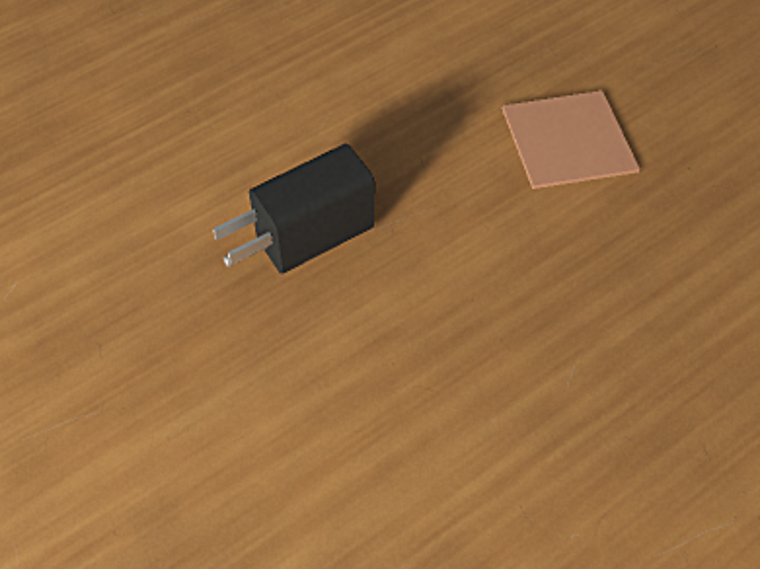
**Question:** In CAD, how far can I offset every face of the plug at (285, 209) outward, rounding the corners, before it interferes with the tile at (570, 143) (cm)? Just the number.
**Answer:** 7.0

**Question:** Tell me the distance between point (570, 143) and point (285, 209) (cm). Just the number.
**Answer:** 13.6

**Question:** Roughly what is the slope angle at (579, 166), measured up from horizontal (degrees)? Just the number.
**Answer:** 1

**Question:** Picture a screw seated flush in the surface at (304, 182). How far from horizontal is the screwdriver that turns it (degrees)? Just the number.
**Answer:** 90

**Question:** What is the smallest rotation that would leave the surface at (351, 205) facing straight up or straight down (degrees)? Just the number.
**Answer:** 89

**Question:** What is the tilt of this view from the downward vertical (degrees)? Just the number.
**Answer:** 31

